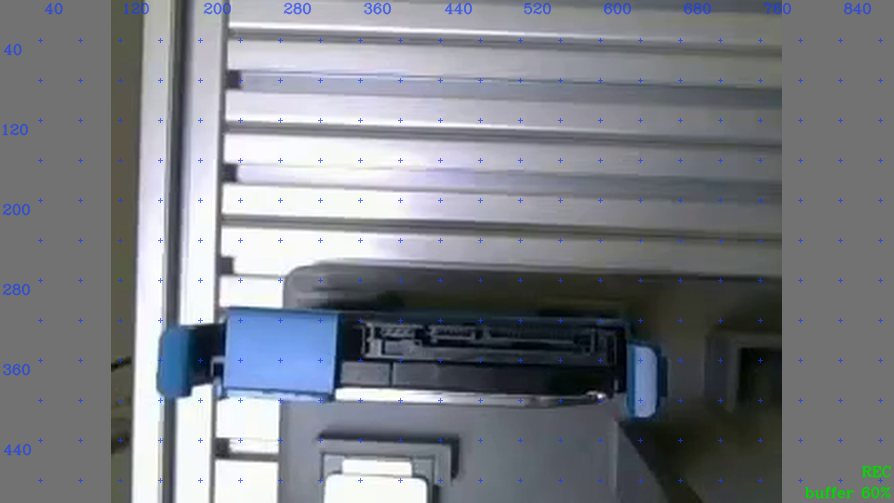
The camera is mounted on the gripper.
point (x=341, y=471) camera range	0.33 metres
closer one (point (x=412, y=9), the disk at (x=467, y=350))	the disk at (x=467, y=350)
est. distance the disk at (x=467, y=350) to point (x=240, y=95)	0.21 metres
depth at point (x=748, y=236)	0.34 metres
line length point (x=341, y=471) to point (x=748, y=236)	0.20 metres
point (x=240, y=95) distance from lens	0.36 metres
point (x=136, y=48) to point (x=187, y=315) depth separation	0.86 metres
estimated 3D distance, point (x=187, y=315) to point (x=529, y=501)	0.17 metres
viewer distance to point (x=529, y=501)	0.33 metres
